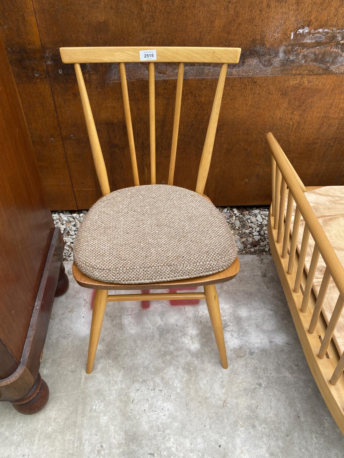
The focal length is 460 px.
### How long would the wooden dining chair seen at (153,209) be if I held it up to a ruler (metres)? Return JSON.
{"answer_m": 0.741}

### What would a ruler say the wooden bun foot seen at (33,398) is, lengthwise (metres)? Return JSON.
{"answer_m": 0.092}

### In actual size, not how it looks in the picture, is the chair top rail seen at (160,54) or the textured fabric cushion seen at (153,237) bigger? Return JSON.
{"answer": "chair top rail"}

